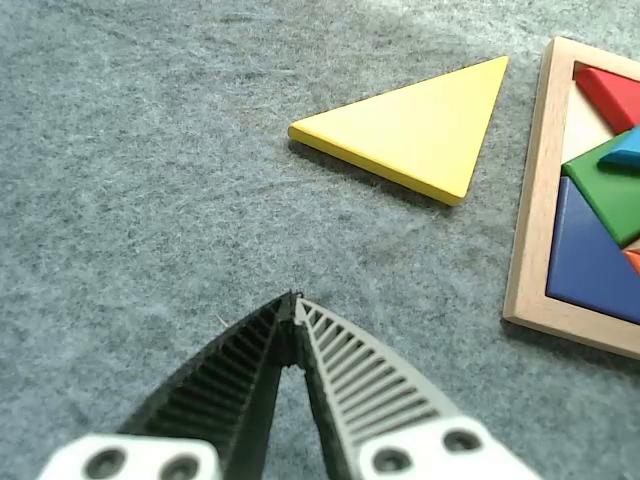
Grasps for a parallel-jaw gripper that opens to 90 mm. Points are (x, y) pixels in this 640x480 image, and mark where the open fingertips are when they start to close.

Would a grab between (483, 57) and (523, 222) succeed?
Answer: No

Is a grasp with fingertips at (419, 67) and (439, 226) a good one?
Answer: Yes

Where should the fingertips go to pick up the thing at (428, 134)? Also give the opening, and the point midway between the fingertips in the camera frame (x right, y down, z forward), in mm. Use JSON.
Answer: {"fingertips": [[385, 74], [467, 234]], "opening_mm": 71, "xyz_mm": [40, -34, 172]}

